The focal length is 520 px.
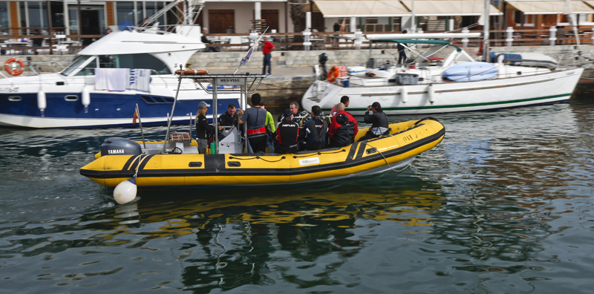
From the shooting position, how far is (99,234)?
279 inches

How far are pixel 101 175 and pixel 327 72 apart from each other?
12.3 meters

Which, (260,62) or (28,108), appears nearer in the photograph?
(28,108)

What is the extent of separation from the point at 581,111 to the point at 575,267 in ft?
41.5

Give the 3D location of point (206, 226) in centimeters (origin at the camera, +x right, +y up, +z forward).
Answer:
(-128, -113, 742)

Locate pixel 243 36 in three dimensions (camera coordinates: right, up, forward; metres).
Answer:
(-2.63, 5.41, 25.50)

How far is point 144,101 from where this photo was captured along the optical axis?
15.2m

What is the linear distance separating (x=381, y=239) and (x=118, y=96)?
10474mm

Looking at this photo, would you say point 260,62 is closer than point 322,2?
Yes

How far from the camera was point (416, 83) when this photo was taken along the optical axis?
54.7ft

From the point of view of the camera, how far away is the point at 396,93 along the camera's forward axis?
1647cm

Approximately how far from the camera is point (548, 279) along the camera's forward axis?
5.74 meters

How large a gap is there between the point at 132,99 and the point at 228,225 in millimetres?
8802

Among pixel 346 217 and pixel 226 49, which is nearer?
pixel 346 217

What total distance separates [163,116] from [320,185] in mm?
7845

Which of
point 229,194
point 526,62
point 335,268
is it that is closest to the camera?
point 335,268

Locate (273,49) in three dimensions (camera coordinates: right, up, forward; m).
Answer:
(-0.95, 3.97, 21.27)

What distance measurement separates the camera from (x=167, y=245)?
673 cm

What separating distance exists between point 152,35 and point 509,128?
416 inches

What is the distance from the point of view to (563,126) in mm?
14289

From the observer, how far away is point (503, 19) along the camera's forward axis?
29016mm

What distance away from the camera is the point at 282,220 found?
25.1 ft

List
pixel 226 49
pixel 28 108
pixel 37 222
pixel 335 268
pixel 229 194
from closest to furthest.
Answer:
pixel 335 268 < pixel 37 222 < pixel 229 194 < pixel 28 108 < pixel 226 49
